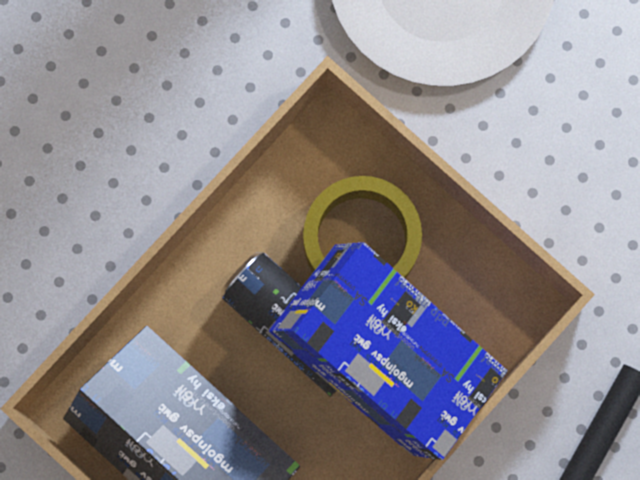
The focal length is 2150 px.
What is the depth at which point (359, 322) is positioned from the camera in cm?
172.4

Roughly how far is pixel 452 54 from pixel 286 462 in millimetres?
386

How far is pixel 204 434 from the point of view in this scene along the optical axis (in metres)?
1.762

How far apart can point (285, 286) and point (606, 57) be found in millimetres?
353

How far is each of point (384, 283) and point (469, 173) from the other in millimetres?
181

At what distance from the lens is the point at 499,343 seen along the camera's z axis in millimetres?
1846

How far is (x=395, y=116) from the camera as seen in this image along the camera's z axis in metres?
1.798

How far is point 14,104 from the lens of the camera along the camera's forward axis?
6.145 feet

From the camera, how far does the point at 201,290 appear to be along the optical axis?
6.069ft

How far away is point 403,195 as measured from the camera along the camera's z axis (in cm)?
181.3

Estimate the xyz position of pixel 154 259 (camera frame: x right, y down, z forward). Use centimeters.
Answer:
(-13.9, 1.6, 180.1)

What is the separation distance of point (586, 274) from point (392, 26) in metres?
0.274

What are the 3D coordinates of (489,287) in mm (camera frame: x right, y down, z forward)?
(146, 41, 1852)

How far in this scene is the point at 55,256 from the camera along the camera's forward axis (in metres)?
1.856

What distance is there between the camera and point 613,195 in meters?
1.866

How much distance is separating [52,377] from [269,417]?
0.615 feet

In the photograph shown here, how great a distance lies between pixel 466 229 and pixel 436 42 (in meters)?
0.167

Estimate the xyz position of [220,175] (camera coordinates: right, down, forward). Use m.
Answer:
(-0.083, -0.054, 1.790)
